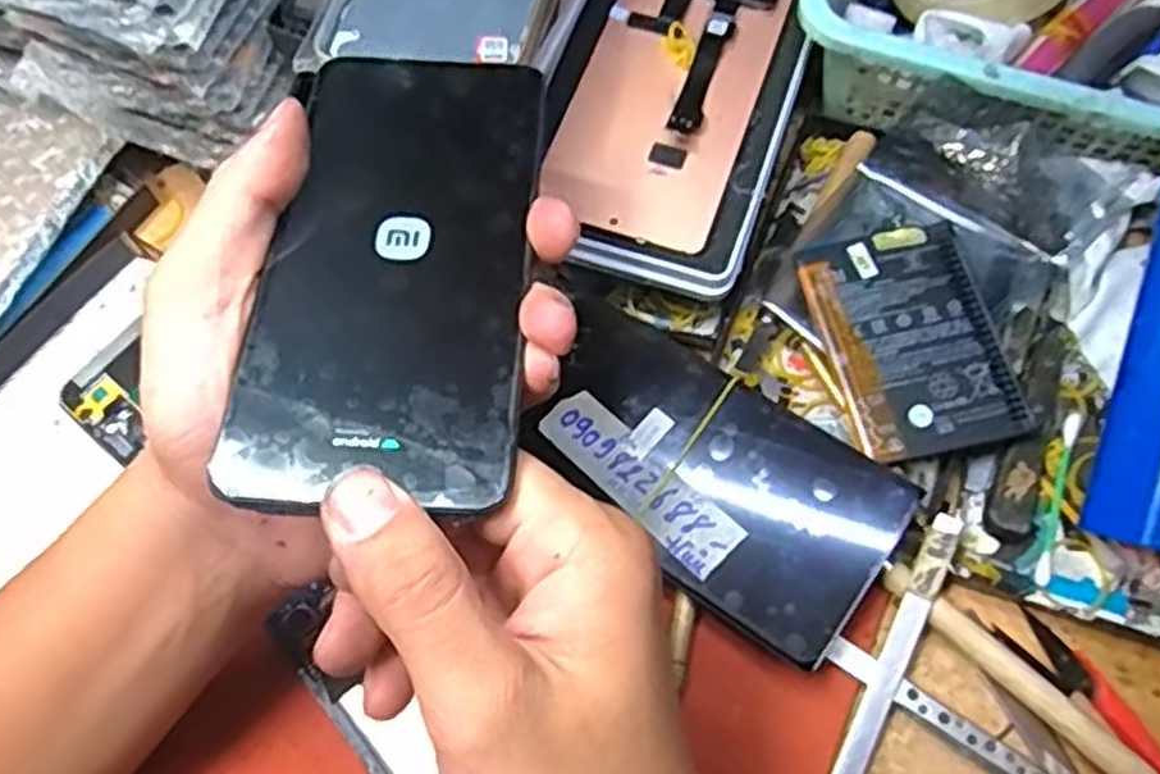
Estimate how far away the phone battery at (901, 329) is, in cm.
34.2
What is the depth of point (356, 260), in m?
0.25
